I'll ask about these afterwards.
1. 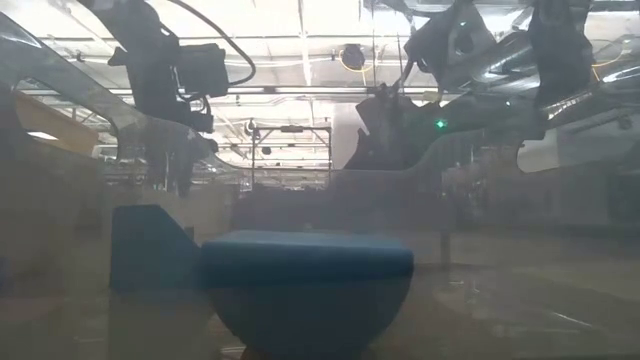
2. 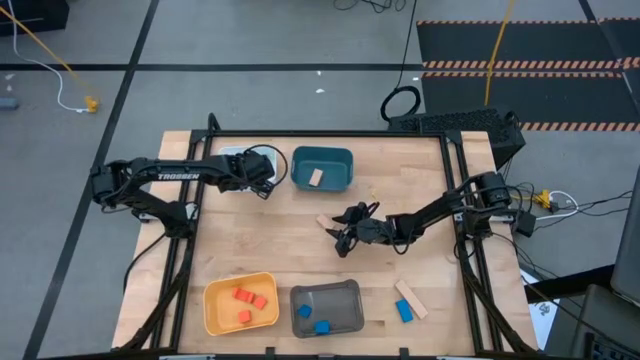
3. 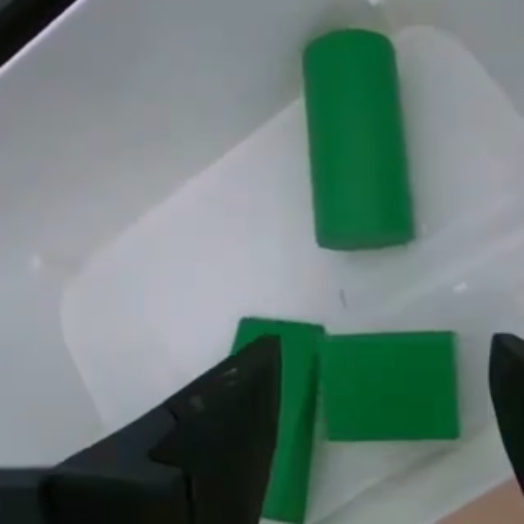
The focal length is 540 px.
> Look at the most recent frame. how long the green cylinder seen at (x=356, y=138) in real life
It comes to about 6.5 cm.
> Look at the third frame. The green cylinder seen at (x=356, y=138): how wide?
Somewhere near 2.9 cm.
